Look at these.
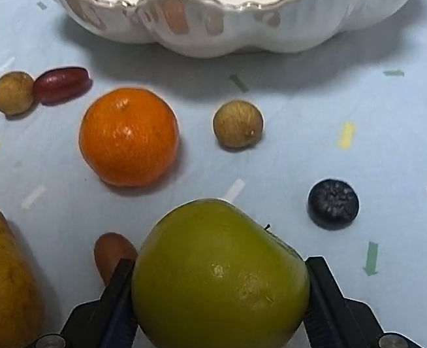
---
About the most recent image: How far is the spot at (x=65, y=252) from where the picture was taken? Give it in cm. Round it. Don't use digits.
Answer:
Seventeen centimetres
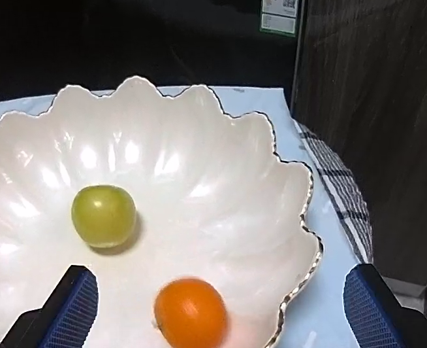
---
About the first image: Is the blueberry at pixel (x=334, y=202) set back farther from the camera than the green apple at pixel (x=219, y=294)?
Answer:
Yes
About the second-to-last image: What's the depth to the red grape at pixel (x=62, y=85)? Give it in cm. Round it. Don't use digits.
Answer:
Twenty-one centimetres
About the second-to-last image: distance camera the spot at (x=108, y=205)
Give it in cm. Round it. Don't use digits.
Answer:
Eighteen centimetres
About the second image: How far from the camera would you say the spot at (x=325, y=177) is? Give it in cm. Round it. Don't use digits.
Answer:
Thirty-five centimetres
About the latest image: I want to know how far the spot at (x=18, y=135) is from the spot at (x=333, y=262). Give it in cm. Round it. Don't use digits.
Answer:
Twenty-eight centimetres
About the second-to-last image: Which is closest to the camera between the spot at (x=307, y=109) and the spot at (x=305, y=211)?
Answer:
The spot at (x=305, y=211)
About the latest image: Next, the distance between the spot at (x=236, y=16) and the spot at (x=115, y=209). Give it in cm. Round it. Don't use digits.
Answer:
Thirty centimetres
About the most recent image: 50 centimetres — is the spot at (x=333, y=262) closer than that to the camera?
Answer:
Yes
